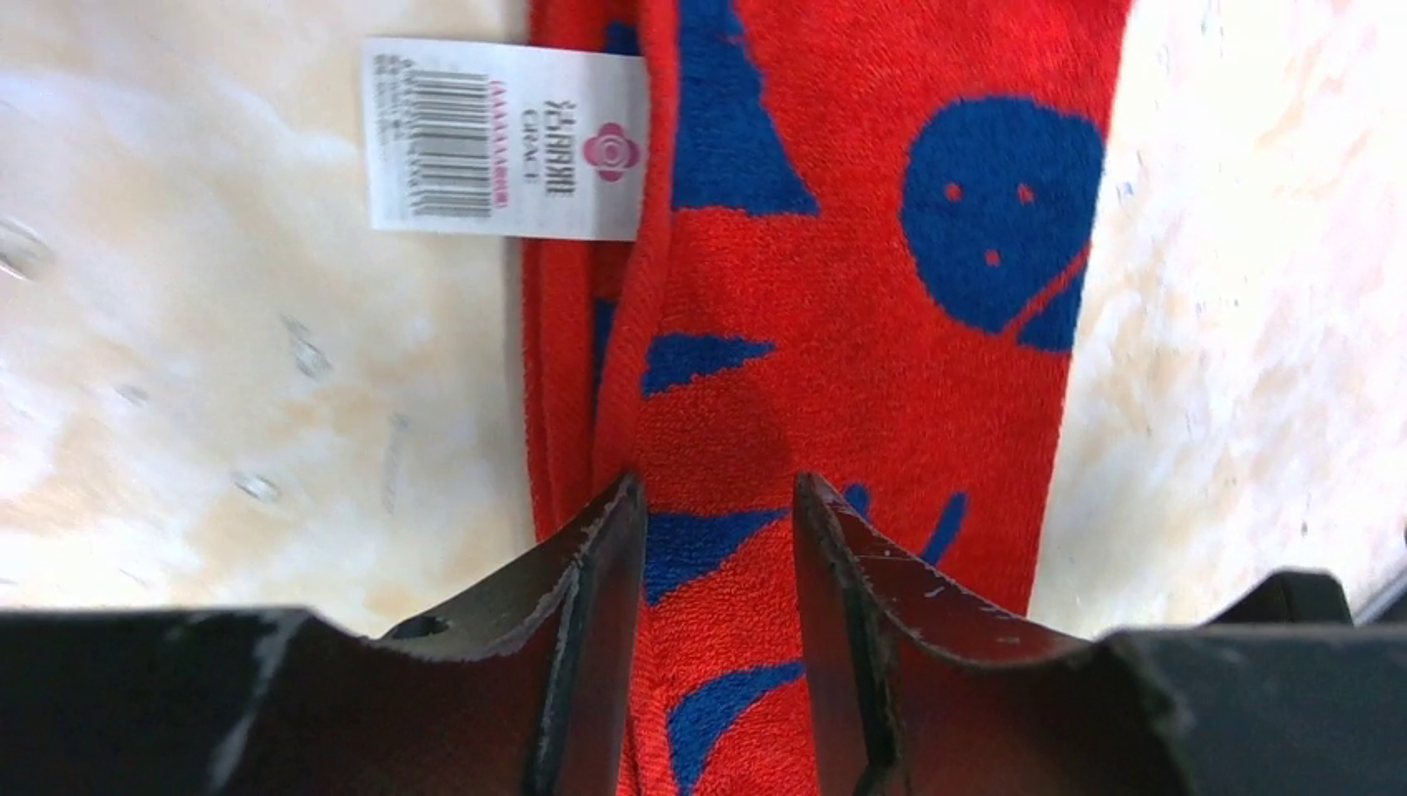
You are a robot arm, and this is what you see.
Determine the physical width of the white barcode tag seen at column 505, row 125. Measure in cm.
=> Approx. 3.2 cm
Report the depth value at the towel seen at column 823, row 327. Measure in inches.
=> Approx. 5.9 in
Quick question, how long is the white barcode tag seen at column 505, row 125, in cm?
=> Approx. 4.6 cm
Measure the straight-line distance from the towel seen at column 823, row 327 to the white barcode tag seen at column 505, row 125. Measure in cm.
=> Approx. 7.2 cm
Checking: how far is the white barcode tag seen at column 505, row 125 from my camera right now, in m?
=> Approx. 0.123 m
